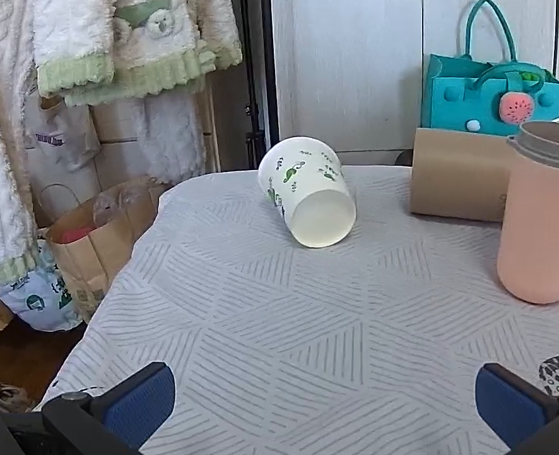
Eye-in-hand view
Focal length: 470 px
### Checking: how far is the spot at (205, 347) from my camera right now?
approximately 26.8 centimeters

### Let me know the depth of the spot at (503, 109).
approximately 81.4 centimeters

### Check whether the distance from the camera to the spot at (115, 314) is below 20 centimeters. Reply YES or NO.
NO

